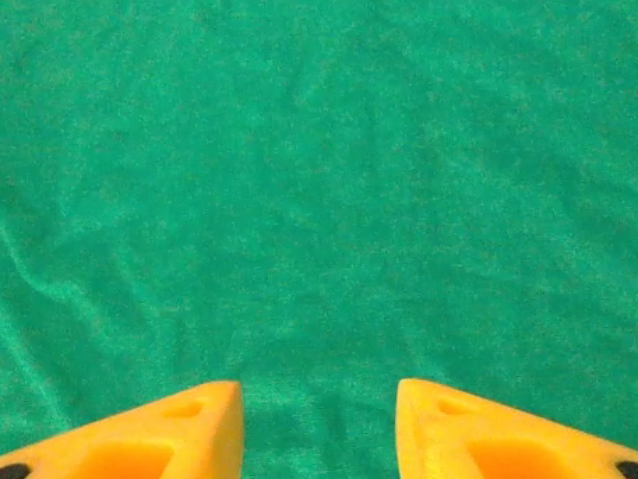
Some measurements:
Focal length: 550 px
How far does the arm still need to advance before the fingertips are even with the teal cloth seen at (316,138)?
0.15 m

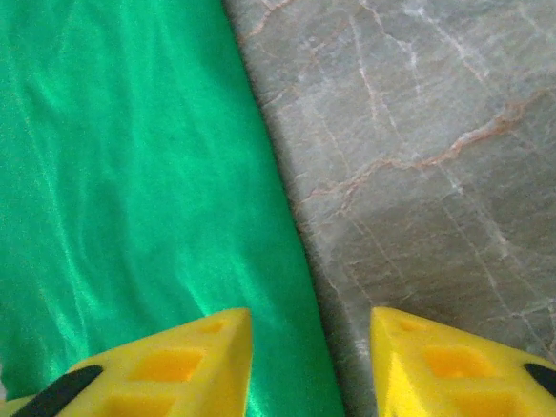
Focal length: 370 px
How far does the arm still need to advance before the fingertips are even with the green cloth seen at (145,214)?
0.05 m

